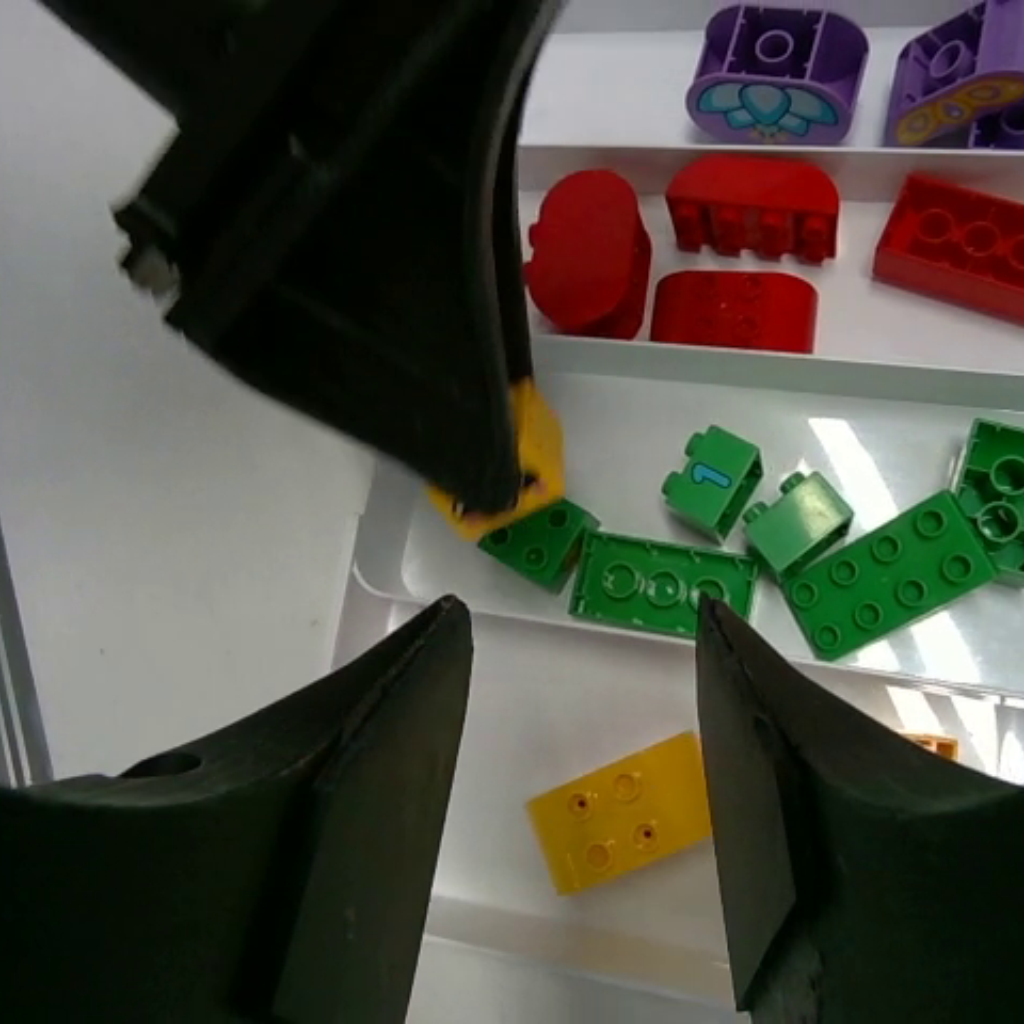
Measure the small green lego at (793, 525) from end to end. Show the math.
Physical size ≈ 3.2 cm
Opposite edges: (758, 554), (834, 493)
Apparent size = √((834 - 758)² + (554 - 493)²) = 97 px
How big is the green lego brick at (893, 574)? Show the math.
Physical size ≈ 6.4 cm
Opposite edges: (800, 626), (974, 531)
Apparent size = √((974 - 800)² + (626 - 531)²) = 198 px
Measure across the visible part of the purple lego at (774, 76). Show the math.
Physical size ≈ 6.1 cm
Opposite edges: (698, 69), (858, 84)
Apparent size = √((858 - 698)² + (84 - 69)²) = 161 px
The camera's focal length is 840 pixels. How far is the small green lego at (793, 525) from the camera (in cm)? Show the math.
Depth = focal length × physical size / apparent size = 840 × 3.2 / 97 = 27.7 cm
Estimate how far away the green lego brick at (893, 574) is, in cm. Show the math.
Depth = focal length × physical size / apparent size = 840 × 6.4 / 198 = 27.2 cm
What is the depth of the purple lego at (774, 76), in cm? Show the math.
Depth = focal length × physical size / apparent size = 840 × 6.1 / 161 = 31.8 cm
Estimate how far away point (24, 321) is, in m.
0.410
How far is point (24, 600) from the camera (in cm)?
37.6
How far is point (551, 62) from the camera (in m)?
0.368
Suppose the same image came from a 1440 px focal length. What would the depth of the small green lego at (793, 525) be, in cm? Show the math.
Depth = focal length × physical size / apparent size = 1440 × 3.2 / 97 = 47.5 cm
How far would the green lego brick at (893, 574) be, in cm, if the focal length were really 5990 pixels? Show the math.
Depth = focal length × physical size / apparent size = 5990 × 6.4 / 198 = 193.6 cm
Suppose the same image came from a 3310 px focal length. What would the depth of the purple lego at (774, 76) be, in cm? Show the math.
Depth = focal length × physical size / apparent size = 3310 × 6.1 / 161 = 125.4 cm
